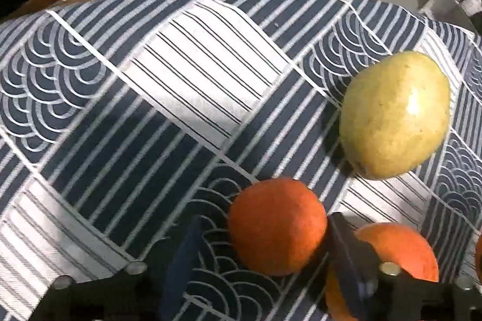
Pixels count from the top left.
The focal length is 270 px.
To set a sponge in the same half of the image as the bigger orange @ x=397, y=243, should the robot put it in the left or right half?
A. right B. left
A.
Looking at this photo, which side of the small orange @ x=276, y=219 holds the bigger orange @ x=397, y=243, right or left?
A. right B. left
A.
